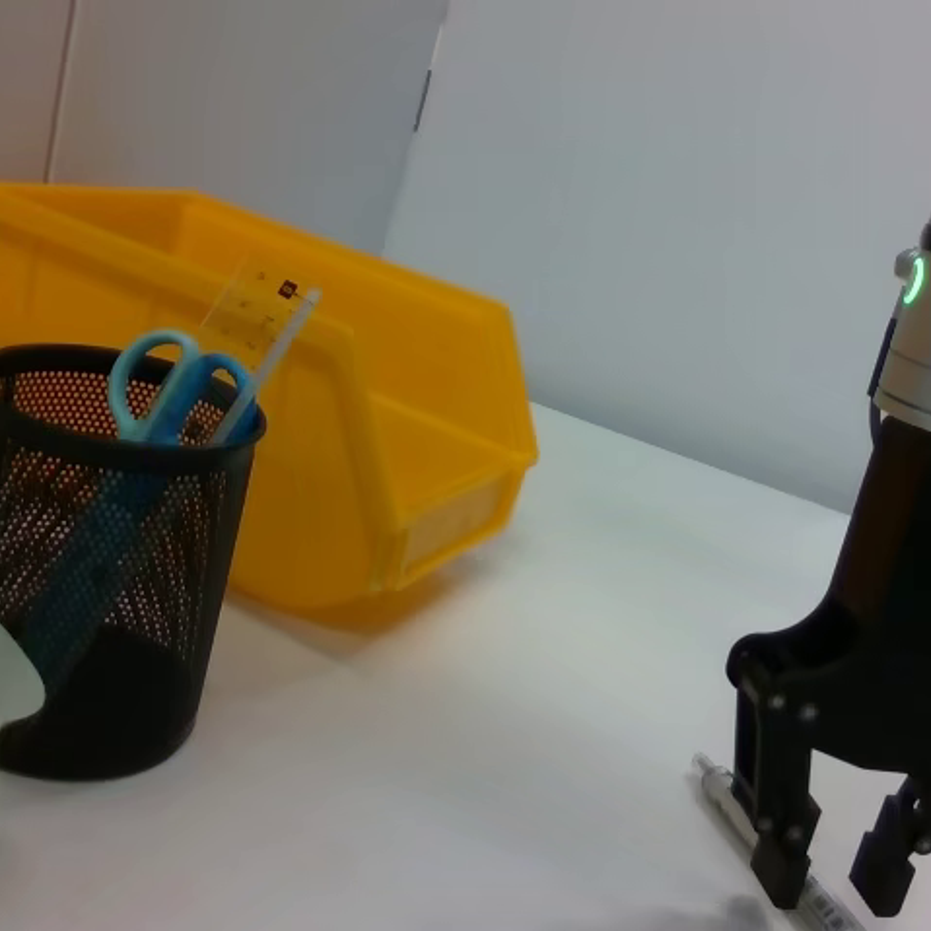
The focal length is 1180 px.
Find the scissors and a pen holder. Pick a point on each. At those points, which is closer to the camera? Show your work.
Scissors: pixel (193, 370), depth ≈ 35.6 cm
Pen holder: pixel (94, 539), depth ≈ 31.7 cm
Compare the depths: 31.7 < 35.6
Closer: pen holder
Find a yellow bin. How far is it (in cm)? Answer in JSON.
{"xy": [413, 341], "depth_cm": 54.4}
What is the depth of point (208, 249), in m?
0.585
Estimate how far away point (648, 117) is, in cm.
82.3
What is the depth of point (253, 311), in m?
0.355
